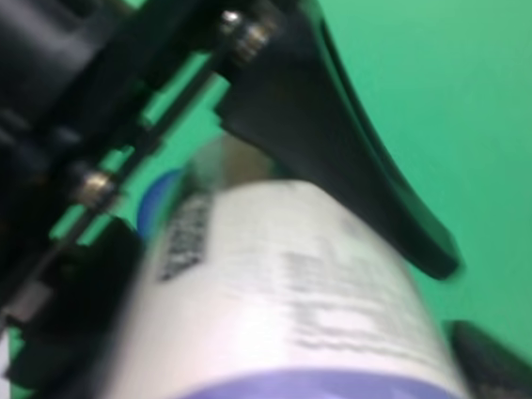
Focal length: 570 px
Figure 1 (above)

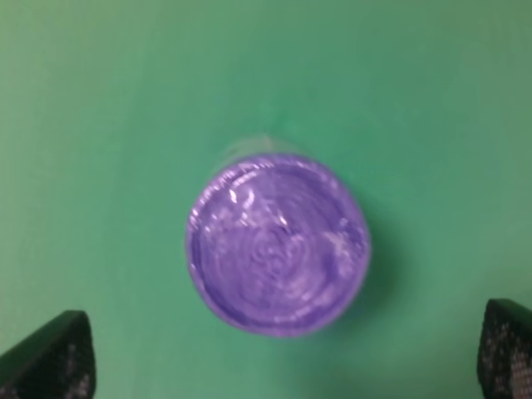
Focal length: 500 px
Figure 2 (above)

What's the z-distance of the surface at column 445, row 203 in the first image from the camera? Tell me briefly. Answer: Close to 405mm.
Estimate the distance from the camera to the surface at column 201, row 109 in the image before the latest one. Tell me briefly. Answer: About 420mm from the camera.
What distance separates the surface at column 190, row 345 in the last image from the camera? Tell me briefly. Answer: Maybe 302mm.
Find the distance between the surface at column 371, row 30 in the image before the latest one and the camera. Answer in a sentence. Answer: I'd estimate 401mm.
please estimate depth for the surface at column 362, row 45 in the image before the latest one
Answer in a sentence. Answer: It's about 402mm away.
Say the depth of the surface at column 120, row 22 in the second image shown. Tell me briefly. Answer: About 281mm.
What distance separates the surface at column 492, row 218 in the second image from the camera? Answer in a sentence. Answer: It's 309mm away.
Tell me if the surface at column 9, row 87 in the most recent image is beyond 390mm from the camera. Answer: No.
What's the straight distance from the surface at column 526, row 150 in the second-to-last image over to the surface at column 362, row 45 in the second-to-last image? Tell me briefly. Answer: roughly 135mm
